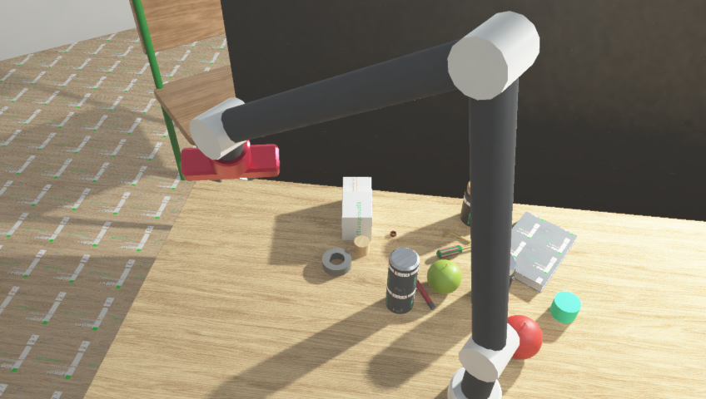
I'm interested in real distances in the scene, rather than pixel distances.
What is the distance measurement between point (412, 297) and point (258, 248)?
34.3 centimetres

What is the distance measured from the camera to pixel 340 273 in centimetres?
107.3

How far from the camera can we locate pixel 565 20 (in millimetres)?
1276

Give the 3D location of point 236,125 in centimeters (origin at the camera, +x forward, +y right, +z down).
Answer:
(71.0, -15.3, -9.7)

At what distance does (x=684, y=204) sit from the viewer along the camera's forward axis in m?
1.597

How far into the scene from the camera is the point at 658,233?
1171mm

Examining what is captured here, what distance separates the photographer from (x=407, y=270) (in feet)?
3.024

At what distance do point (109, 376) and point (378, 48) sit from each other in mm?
957

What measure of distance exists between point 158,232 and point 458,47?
186.9cm

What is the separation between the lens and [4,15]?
299.1 cm

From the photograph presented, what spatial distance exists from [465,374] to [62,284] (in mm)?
1649

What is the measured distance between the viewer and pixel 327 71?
1.452 metres

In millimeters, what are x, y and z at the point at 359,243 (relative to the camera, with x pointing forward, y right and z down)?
(1102, 13, 89)

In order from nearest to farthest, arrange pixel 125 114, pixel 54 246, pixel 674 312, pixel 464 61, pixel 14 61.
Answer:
pixel 464 61 → pixel 674 312 → pixel 54 246 → pixel 125 114 → pixel 14 61

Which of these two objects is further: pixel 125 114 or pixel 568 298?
pixel 125 114

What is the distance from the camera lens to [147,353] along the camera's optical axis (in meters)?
0.947

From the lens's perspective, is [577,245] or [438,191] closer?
[577,245]
